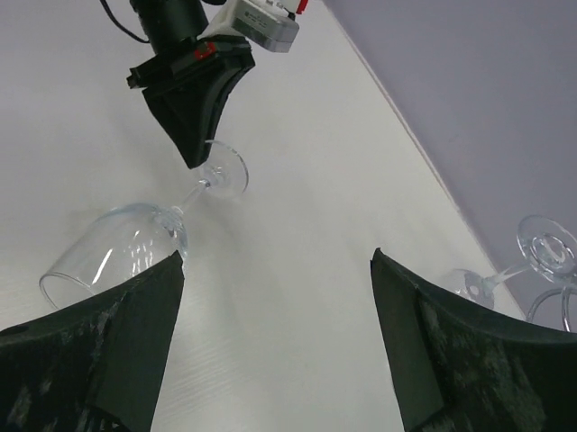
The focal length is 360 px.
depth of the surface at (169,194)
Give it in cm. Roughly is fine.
About 47 centimeters
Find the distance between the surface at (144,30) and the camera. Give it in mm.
About 301 millimeters
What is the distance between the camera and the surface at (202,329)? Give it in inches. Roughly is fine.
About 16 inches
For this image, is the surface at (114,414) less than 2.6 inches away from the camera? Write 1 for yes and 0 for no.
0
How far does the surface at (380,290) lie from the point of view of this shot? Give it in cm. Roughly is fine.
About 14 centimeters
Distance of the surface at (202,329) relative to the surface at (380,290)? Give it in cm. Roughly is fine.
About 32 centimeters
